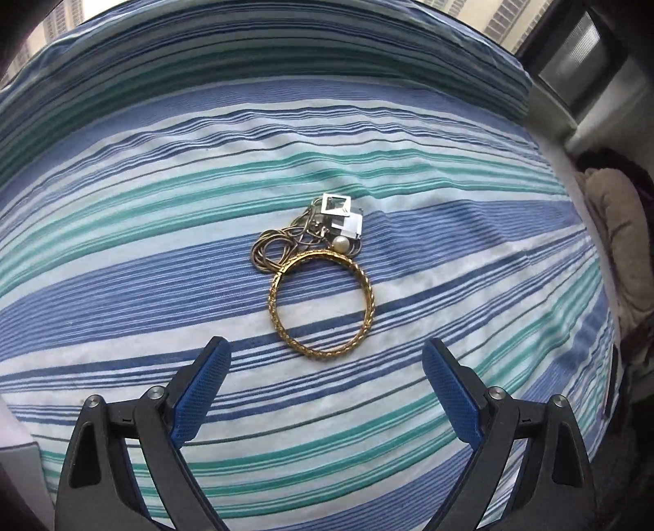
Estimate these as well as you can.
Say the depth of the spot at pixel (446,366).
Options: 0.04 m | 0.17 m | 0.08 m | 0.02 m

0.08 m

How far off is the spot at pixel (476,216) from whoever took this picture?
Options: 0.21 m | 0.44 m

0.21 m

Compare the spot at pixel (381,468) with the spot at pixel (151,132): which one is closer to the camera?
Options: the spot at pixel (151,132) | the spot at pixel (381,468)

the spot at pixel (381,468)

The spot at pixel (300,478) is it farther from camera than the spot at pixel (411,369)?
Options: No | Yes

No

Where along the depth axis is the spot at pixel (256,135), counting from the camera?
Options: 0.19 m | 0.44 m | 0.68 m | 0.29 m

0.19 m

